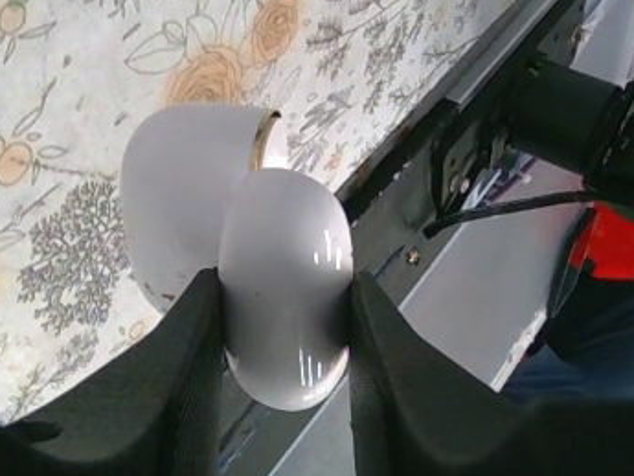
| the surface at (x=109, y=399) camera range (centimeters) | 8.4 |
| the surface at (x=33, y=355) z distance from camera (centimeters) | 26.1 |
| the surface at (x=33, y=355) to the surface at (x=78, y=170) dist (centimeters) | 6.6 |
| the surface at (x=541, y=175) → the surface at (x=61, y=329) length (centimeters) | 46.8 |
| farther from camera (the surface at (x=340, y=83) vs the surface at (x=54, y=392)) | surface at (x=340, y=83) |
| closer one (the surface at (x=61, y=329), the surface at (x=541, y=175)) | surface at (x=61, y=329) |
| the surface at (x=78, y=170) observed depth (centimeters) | 24.0 |
